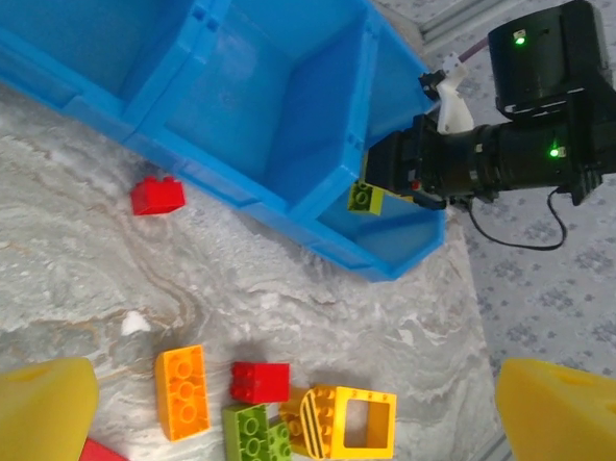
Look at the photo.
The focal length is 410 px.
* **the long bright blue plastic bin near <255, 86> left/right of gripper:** left
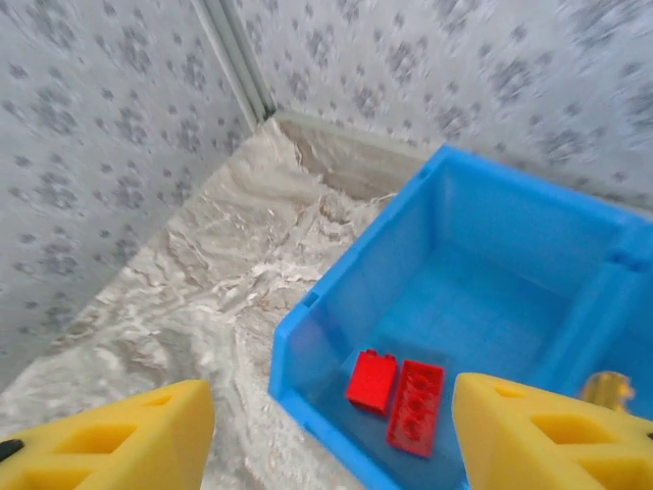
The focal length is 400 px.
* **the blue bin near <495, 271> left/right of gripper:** right
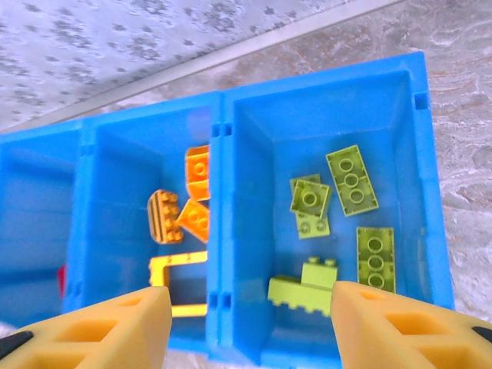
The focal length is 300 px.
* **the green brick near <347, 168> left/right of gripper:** right
